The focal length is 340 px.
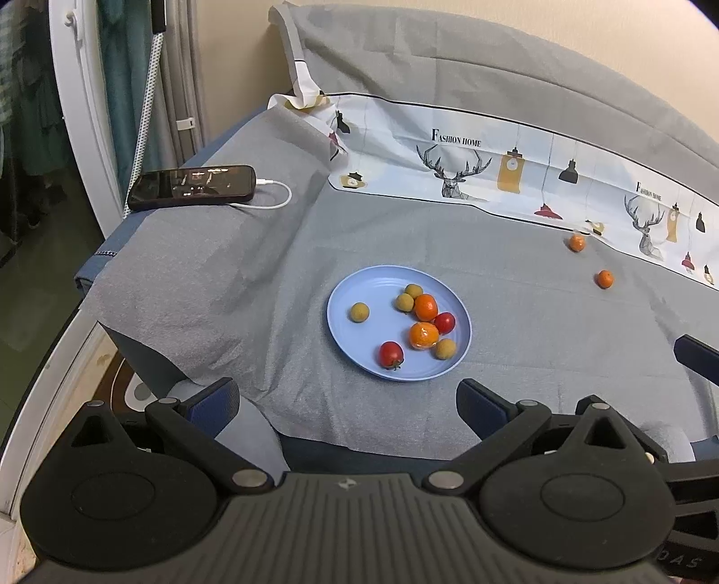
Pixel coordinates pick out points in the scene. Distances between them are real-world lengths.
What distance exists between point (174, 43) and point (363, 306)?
2.563 feet

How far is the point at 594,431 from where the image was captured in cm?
7.5

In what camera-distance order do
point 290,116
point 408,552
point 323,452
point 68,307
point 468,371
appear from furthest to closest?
point 68,307
point 290,116
point 468,371
point 323,452
point 408,552

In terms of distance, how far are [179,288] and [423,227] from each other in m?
0.474

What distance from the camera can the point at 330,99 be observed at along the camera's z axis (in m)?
0.662

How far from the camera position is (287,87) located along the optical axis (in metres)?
0.841

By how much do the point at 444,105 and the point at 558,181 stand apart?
14.00 inches

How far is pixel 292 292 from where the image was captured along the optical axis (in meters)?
0.482

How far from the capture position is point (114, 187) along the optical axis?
33.57 inches

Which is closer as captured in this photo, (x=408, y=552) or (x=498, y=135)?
(x=408, y=552)

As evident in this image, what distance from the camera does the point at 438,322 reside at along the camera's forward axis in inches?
17.52

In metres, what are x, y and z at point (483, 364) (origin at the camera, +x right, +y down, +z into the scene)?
(0.182, 0.087, 0.425)

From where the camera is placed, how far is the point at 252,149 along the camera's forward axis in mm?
456

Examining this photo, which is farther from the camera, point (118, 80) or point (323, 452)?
point (118, 80)

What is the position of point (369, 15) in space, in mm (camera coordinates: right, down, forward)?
(46, -660, 561)

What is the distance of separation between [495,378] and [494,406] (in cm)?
34.6

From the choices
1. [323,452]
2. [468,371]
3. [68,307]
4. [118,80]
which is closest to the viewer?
[323,452]

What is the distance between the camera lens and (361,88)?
2.157 ft

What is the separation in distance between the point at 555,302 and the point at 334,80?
66.4 centimetres

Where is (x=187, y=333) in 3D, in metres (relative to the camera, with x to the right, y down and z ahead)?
(-0.147, 0.030, 0.277)

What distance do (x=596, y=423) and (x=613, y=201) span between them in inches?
37.02

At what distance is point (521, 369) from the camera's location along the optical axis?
42.2cm
